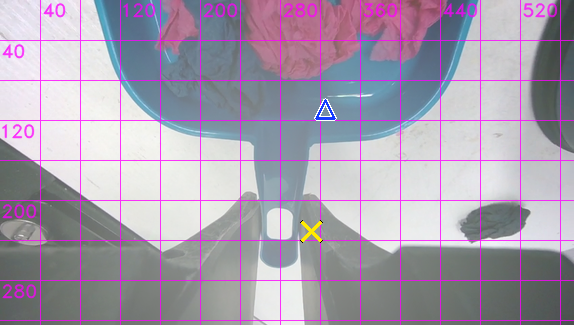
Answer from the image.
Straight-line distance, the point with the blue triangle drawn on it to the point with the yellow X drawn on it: 53 mm.
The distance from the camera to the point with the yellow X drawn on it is 98 mm.
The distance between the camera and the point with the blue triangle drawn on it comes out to 124 mm.
